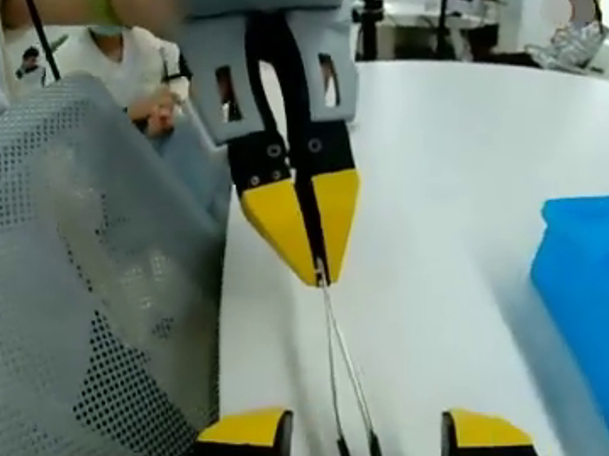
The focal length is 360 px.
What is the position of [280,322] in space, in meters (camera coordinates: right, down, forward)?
(-0.014, 0.051, 0.190)

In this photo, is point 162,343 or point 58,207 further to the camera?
point 162,343

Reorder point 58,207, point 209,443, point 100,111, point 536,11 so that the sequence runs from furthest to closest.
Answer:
point 536,11, point 100,111, point 58,207, point 209,443

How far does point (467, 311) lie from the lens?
179 millimetres

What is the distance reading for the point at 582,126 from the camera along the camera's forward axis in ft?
1.233

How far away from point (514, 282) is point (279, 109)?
364 millimetres

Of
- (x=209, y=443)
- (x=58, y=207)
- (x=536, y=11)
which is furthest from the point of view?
(x=536, y=11)

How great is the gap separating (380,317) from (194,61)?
156 millimetres

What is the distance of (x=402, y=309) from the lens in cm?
18.7

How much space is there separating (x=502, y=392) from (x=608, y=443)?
0.066 m

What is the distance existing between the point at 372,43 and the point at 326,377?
0.852 metres

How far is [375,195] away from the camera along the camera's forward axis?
10.77 inches

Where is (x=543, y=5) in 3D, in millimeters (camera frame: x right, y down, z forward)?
(2416, -2456, 2639)

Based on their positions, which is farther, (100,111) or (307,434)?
(100,111)

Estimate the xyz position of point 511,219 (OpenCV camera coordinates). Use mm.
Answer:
(153, -7, 235)

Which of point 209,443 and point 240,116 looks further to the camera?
point 240,116

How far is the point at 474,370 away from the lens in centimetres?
15.1

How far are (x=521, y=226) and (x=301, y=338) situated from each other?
0.179 metres

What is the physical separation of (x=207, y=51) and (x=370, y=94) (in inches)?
15.00

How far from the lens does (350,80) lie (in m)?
0.151

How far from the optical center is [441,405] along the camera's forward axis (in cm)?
14.0

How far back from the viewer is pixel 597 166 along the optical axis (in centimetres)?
29.0

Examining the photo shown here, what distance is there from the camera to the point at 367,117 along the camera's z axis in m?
0.404
